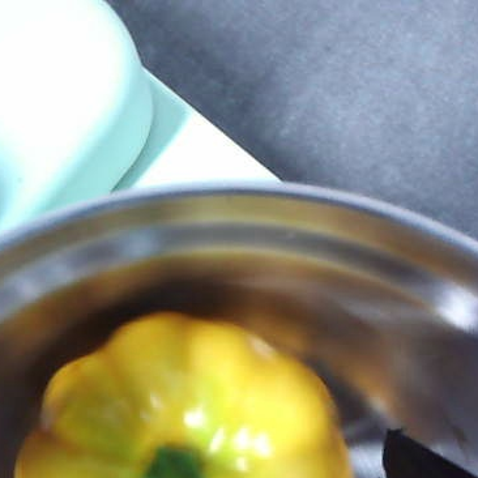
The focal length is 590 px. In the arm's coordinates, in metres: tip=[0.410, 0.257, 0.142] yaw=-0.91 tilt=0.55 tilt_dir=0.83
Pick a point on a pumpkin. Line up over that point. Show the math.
Pumpkin: pixel (184, 474)
Where the gripper would land: (186, 453)
Offset right in the picture ≈ 0.000 m
Offset up in the picture ≈ -0.004 m
Picture right, in the arm's axes = (cos(yaw), sin(yaw)) = (cos(-0.91), sin(-0.91)) = (0.614, -0.790)
Picture up, in the arm's axes = (-sin(yaw), cos(yaw)) = (0.790, 0.614)
Move = offset right * picture right + offset up * picture up = 0.000 * (0.614, -0.790) + (-0.004) * (0.790, 0.614) = (-0.003, -0.002) m
Goal = tip + move = (0.410, 0.257) + (-0.003, -0.002) = (0.407, 0.255) m
Distance to move = sqrt((-0.003)^2 + (-0.002)^2) = 0.004 m
Already lined up (within 0.02 m)? 0.004 < 0.02, so yes
